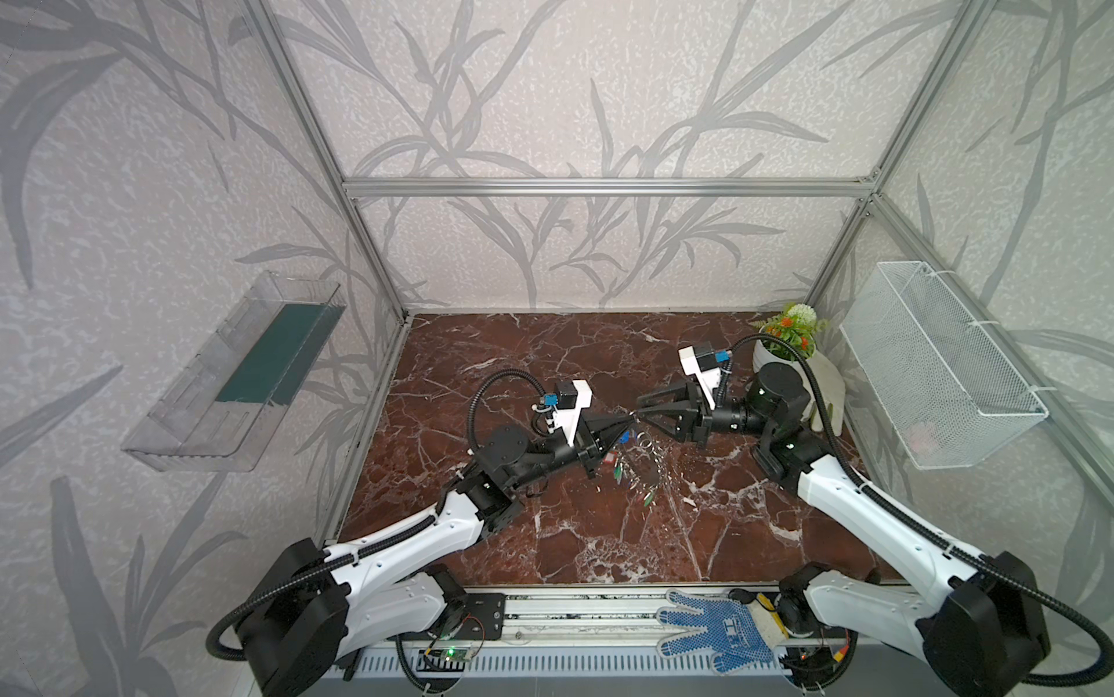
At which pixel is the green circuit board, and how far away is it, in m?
(454, 653), 0.717 m
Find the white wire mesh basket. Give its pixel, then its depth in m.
(944, 405), 0.788 m
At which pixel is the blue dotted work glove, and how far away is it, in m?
(734, 636), 0.726 m
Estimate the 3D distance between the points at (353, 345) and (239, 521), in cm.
45.1
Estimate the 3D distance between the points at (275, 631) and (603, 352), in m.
0.857
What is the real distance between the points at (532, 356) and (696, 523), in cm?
56.8
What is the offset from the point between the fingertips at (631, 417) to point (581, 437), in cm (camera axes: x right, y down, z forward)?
-7.7, 2.1, -5.2
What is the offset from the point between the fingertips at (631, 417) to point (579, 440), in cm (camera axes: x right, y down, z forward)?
-7.9, 2.5, -5.0
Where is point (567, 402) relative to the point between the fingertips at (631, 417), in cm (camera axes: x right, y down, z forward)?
-9.6, -3.2, -7.8
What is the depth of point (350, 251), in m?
1.043
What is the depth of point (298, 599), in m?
0.453
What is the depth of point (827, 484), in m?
0.528
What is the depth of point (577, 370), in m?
1.107
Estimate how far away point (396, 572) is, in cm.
48.7
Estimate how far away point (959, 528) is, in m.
0.779
